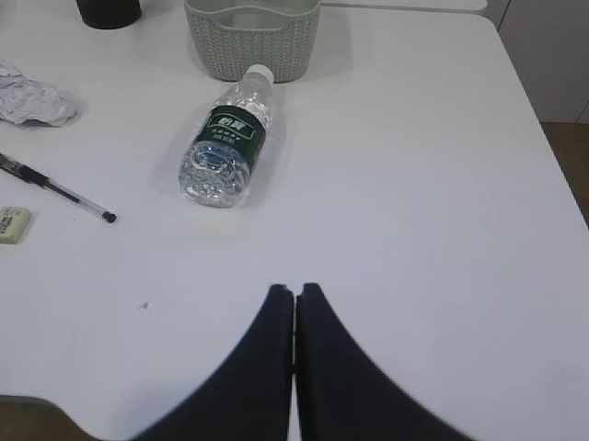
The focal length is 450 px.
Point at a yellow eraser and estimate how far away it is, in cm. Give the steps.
Location: (14, 224)
Edges: (16, 207), (16, 243)
Apparent span = 243 - 207 = 36 px
True span ≈ 3.3 cm
Depth = focal length × true span / apparent span = 450 × 3.3 / 36 = 41.2 cm
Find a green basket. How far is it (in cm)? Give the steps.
Location: (254, 41)
Edges: (192, 41), (314, 41)
Apparent span = 314 - 192 = 122 px
True span ≈ 13.9 cm
Depth = focal length × true span / apparent span = 450 × 13.9 / 122 = 51.3 cm
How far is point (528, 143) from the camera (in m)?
0.494
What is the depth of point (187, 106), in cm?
51.8
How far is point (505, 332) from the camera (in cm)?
35.6
